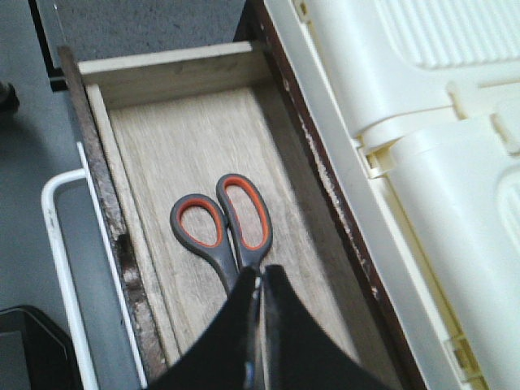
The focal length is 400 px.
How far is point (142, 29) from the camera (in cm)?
53.4
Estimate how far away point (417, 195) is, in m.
0.21
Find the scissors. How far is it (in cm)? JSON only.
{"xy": [217, 253], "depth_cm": 30.0}
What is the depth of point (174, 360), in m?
0.24
